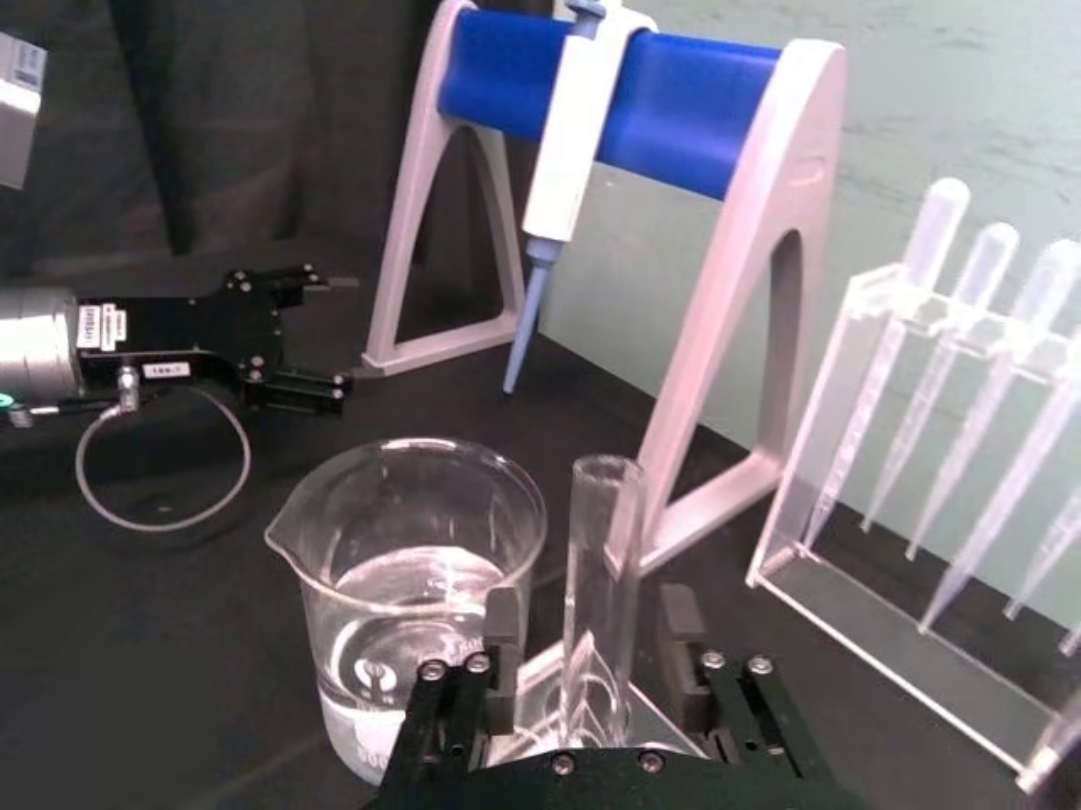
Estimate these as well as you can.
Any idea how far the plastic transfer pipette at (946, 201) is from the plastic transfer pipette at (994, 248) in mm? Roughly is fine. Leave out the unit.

26

